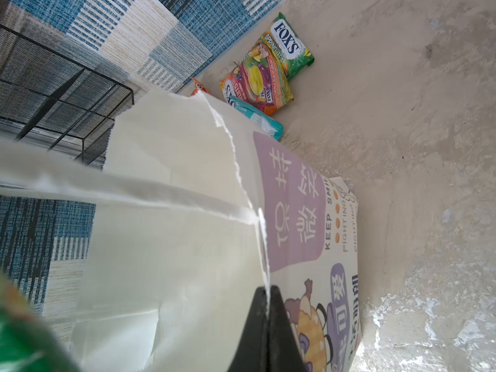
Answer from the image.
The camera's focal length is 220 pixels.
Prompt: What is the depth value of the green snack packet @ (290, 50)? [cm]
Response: Roughly 40.9 centimeters.

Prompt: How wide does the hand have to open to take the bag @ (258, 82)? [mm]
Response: Roughly 101 millimeters.

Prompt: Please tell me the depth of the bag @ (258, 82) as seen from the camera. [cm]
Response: Roughly 41.4 centimeters.

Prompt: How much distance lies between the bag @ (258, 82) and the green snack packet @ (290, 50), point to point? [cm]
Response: Roughly 8.2 centimeters.

